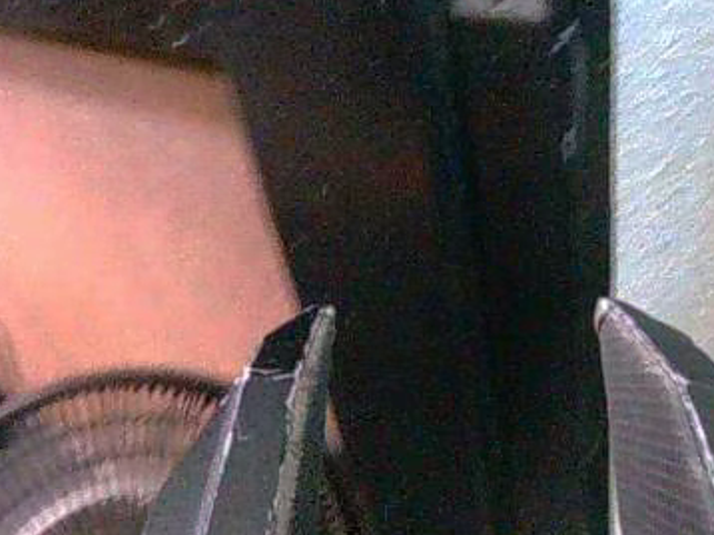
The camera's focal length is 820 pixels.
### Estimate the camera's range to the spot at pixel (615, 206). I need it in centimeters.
About 27.8 centimeters.

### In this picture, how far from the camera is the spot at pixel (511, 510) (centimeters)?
Its depth is about 37.5 centimeters.

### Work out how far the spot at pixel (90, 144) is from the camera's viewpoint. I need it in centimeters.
It's 55.6 centimeters away.

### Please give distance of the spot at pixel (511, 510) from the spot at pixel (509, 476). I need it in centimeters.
roughly 2.5 centimeters

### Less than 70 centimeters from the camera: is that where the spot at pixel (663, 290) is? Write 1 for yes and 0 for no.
1

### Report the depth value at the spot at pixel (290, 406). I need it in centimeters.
Roughly 8.5 centimeters.

